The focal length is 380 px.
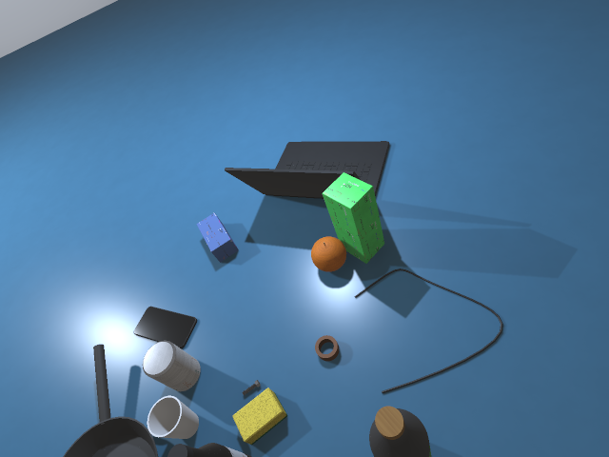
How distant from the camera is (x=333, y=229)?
970 mm

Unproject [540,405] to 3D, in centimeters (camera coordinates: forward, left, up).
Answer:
(62.6, -39.2, -29.2)

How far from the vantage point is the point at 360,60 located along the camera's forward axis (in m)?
1.425

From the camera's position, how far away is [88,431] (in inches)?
30.47

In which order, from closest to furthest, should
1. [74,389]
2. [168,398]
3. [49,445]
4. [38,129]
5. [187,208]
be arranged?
1. [168,398]
2. [49,445]
3. [74,389]
4. [187,208]
5. [38,129]

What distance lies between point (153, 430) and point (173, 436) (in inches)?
1.50

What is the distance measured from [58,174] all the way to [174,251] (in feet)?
2.715

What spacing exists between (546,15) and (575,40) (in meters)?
0.183

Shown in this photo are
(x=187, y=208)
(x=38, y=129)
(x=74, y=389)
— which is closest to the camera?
(x=74, y=389)

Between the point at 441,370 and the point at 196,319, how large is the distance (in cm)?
55.9

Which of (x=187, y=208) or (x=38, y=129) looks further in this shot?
(x=38, y=129)

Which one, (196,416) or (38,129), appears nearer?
(196,416)

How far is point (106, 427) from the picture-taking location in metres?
0.781

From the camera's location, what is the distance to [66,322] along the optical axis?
1.034m

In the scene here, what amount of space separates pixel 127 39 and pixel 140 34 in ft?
0.276

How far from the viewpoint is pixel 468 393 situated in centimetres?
66.5

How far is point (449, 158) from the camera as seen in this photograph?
1.006m

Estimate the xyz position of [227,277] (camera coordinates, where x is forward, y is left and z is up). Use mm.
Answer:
(972, 197, -126)

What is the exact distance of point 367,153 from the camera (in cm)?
108.8

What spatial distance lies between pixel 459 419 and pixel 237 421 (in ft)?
1.304

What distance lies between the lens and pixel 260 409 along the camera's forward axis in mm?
711

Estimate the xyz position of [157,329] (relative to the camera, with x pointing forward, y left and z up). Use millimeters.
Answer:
(924, 359, -248)
